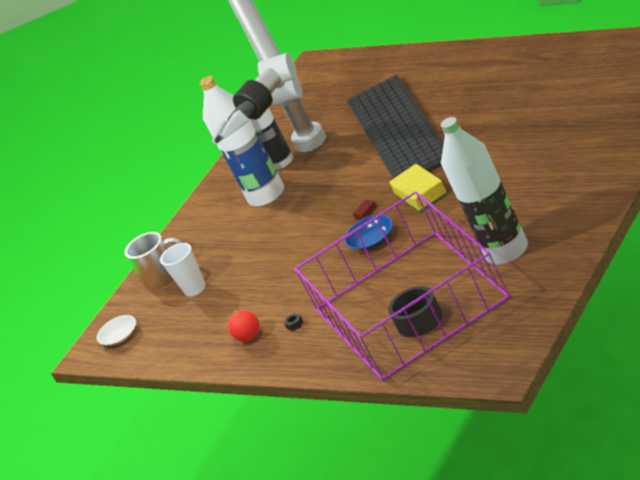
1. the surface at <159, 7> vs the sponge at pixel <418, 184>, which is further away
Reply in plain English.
Of the surface at <159, 7> and the sponge at pixel <418, 184>, the more distant from the viewpoint is the surface at <159, 7>.
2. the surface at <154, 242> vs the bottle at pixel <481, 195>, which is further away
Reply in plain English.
Of the surface at <154, 242> and the bottle at pixel <481, 195>, the more distant from the viewpoint is the surface at <154, 242>.
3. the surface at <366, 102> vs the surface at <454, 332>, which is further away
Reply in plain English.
Of the surface at <366, 102> and the surface at <454, 332>, the more distant from the viewpoint is the surface at <366, 102>.
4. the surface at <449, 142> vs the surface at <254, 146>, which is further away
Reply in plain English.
Of the surface at <449, 142> and the surface at <254, 146>, the more distant from the viewpoint is the surface at <254, 146>.
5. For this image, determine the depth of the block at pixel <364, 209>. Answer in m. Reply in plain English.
From where the picture was taken, the block at pixel <364, 209> is about 4.02 m away.
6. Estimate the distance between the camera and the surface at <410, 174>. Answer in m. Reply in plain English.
Measured from the camera, the surface at <410, 174> is 4.01 m away.
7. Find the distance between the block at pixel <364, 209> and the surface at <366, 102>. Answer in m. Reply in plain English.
The actual distance between the block at pixel <364, 209> and the surface at <366, 102> is close to 0.43 m.
